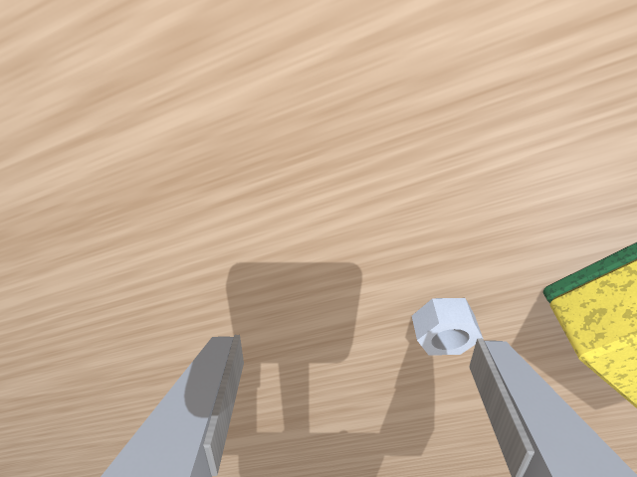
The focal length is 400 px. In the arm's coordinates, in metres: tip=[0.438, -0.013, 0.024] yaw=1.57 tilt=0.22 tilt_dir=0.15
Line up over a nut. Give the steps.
Nut: pixel (444, 319)
Spot straight below the gripper: (347, 251)
Gap right in the image ≈ 0.042 m
Gap up in the image ≈ -0.030 m
Image right, in the arm's axes = (cos(yaw), sin(yaw)) = (cos(1.57), sin(1.57)) = (0.001, 1.000)
Image up, in the arm's axes = (-sin(yaw), cos(yaw)) = (-1.000, 0.001)
Move = gap right * image right + gap up * image up = 0.042 * (0.001, 1.000) + (-0.030) * (-1.000, 0.001) = (0.030, 0.042) m
Goal = tip + move = (0.438, -0.013) + (0.030, 0.042) = (0.468, 0.029) m
Distance to move = sqrt(0.030^2 + 0.042^2) = 0.052 m
Lined up to begin with (within 0.02 m)? 0.052 >= 0.02, so no
